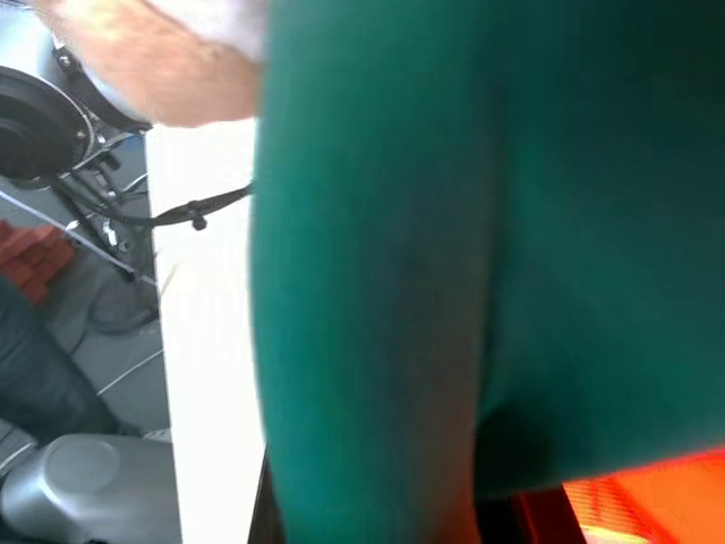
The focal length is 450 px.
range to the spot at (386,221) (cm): 5.8
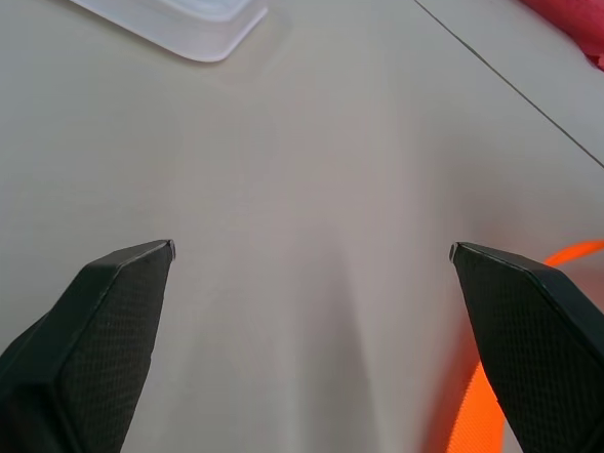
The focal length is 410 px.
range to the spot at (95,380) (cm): 6.0
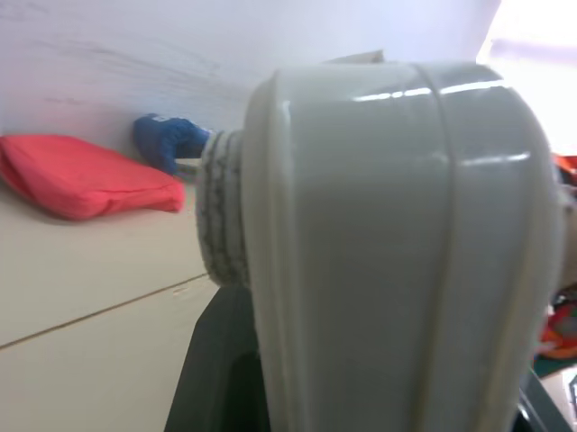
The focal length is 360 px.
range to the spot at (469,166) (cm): 5.0
